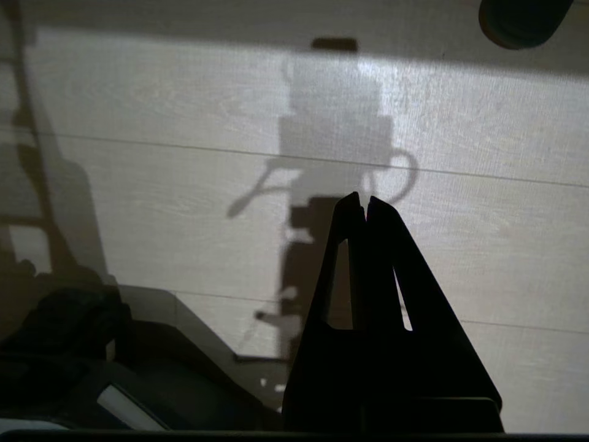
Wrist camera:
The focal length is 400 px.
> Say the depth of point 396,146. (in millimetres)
Around 465 mm
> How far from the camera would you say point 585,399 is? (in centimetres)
Around 51.8 cm
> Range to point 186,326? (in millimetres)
Around 569 mm
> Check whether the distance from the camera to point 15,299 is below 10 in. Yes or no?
No
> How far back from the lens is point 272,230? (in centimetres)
Around 51.4 cm
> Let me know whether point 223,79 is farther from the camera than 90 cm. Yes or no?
No
